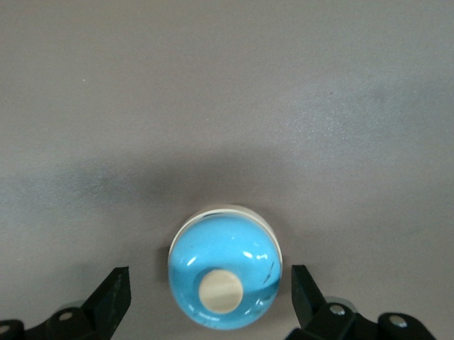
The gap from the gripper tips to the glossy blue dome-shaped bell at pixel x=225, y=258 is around 4.2 centimetres.
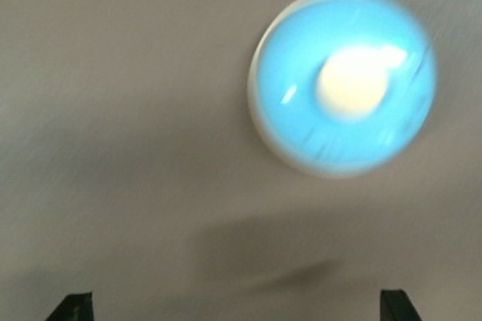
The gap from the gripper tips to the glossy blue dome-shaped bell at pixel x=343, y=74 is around 8.4 centimetres.
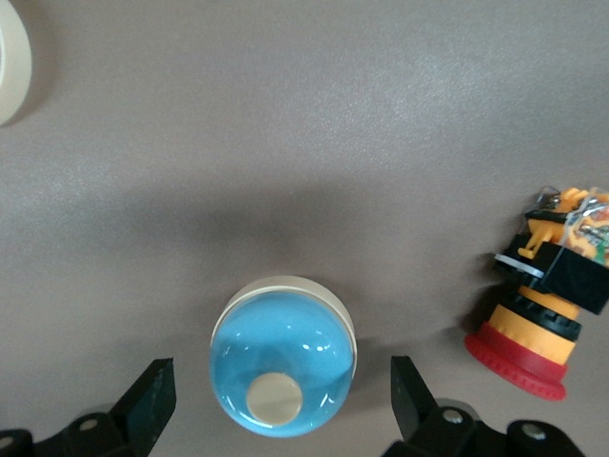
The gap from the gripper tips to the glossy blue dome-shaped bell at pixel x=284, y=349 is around 4.0 centimetres.
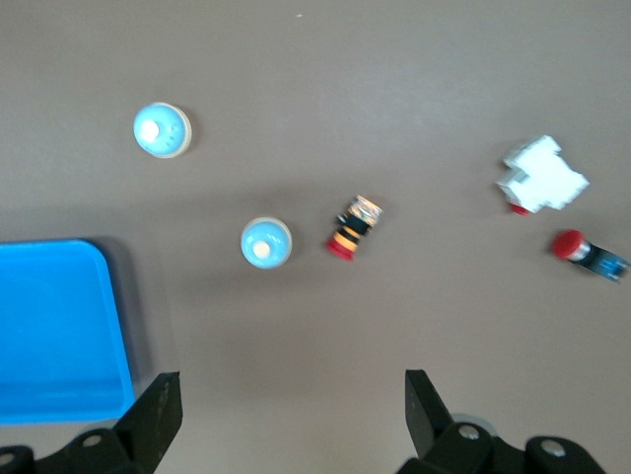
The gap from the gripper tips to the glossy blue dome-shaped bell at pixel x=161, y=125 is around 36.6 centimetres.
